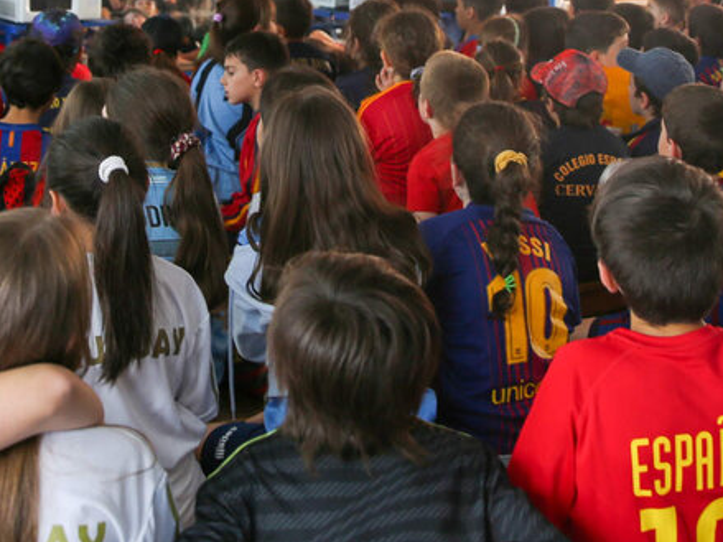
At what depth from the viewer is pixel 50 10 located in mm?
6945

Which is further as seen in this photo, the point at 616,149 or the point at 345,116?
the point at 616,149

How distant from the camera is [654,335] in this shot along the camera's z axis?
212 cm

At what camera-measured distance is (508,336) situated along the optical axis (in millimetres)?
2728

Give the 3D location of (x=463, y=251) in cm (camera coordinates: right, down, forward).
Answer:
(20, -4, 272)

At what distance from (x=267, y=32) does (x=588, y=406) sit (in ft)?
10.2

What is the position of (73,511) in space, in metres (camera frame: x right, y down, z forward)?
(-0.35, 0.29, 1.62)

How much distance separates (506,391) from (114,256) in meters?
0.85

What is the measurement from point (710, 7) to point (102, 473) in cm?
502

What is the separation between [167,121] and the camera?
3.29m

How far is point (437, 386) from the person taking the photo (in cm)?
278

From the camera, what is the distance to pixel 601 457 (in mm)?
2009

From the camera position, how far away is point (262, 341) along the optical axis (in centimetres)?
289

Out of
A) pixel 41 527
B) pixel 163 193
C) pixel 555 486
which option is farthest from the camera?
pixel 163 193

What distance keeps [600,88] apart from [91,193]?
1.72m

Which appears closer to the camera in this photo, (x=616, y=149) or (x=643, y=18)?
(x=616, y=149)

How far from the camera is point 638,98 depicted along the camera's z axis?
502cm

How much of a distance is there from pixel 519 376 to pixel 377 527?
1043 millimetres

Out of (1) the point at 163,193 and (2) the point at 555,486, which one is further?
(1) the point at 163,193

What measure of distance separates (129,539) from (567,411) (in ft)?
2.27

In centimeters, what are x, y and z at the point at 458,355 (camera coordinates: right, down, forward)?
(19, 16, 274)

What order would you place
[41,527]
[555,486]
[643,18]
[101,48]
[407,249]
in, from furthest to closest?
[643,18] > [101,48] > [407,249] > [555,486] > [41,527]

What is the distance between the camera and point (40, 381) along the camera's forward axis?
61.4 inches
